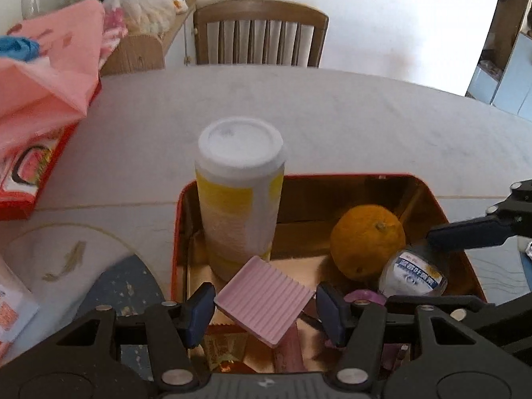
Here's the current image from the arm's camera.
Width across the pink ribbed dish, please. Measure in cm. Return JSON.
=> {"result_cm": 4.2}
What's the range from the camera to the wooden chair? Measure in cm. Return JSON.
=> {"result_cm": 82.1}
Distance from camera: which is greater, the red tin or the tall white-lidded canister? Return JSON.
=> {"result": "red tin"}
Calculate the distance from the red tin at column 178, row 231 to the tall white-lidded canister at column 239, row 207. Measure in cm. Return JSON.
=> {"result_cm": 4.5}
